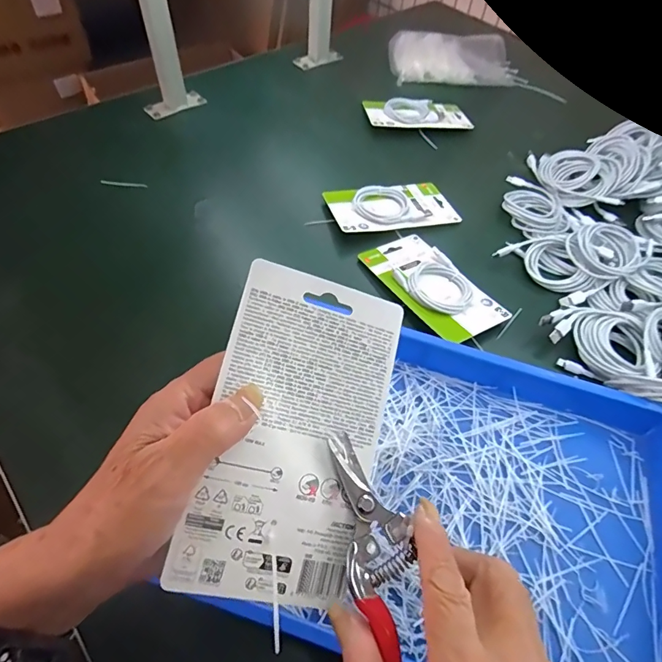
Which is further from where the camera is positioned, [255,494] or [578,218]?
[578,218]

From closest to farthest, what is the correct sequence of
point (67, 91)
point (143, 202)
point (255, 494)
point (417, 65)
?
point (255, 494)
point (143, 202)
point (417, 65)
point (67, 91)

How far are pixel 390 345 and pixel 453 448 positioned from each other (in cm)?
20.0

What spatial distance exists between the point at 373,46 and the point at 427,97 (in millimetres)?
177

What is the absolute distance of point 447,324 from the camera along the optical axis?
50.5 centimetres

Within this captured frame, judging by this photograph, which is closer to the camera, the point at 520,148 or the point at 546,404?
the point at 546,404

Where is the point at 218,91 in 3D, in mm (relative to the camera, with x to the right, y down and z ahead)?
(-187, -398, 737)

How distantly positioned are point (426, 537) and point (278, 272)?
16.7 centimetres

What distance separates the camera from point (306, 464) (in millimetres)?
250

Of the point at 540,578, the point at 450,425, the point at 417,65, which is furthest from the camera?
the point at 417,65

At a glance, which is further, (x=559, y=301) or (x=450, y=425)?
(x=559, y=301)

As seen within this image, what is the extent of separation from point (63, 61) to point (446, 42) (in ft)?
4.641

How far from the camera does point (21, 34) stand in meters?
1.373

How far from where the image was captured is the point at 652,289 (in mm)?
522

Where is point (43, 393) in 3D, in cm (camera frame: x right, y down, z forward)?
(-27.7, 6.1, 42.7)

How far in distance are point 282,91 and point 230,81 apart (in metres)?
0.091

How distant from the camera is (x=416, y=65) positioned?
0.796 meters

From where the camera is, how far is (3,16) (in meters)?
1.290

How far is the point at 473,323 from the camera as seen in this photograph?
0.498 meters

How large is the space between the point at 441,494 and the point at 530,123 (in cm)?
63.6

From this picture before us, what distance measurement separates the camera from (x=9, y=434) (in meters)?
0.411

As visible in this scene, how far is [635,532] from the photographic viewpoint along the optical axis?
393 millimetres

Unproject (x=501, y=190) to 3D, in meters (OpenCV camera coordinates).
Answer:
(0.251, -0.206, 0.651)
